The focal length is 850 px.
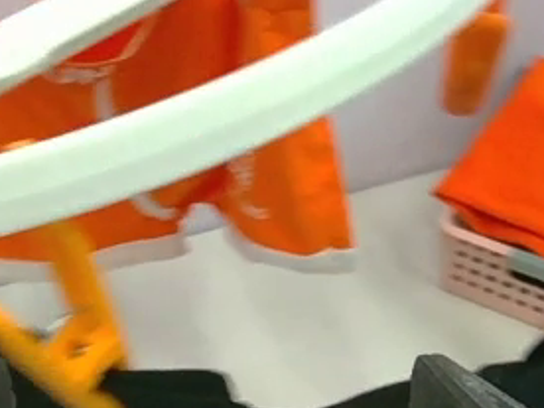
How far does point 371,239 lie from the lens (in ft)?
2.716

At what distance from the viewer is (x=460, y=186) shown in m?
0.741

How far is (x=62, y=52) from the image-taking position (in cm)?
22.2

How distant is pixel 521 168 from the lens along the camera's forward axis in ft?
2.484

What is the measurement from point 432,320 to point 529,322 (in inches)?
3.20

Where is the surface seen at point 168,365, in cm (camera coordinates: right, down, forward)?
(-9.0, 14.0, 72.3)

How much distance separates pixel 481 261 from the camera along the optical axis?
72.7cm

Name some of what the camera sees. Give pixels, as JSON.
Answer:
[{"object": "orange peg", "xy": [62, 353]}]

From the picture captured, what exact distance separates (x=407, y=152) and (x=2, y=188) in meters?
0.747

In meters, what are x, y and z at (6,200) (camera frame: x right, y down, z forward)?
(-0.051, -0.001, 0.162)

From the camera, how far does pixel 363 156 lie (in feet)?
2.835

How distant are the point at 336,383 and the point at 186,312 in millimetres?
150

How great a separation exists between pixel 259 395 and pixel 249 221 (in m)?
0.256

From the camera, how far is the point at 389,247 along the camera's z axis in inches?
32.33

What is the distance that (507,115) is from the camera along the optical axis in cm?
78.6
